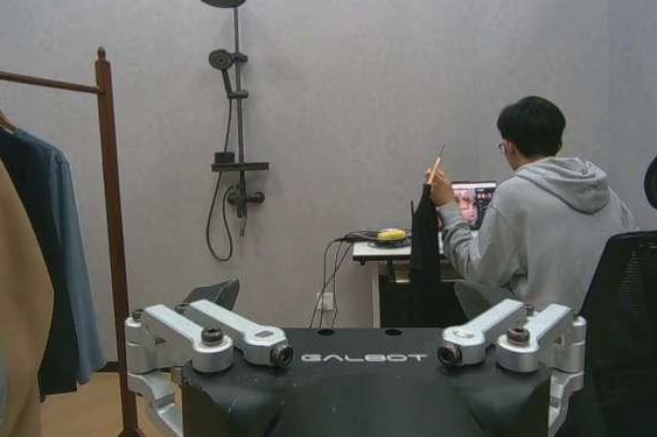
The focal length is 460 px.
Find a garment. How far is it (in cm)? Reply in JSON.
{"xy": [91, 358], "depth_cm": 124.7}
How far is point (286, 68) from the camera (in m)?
2.35
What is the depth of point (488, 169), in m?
2.27
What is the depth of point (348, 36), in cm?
230.8
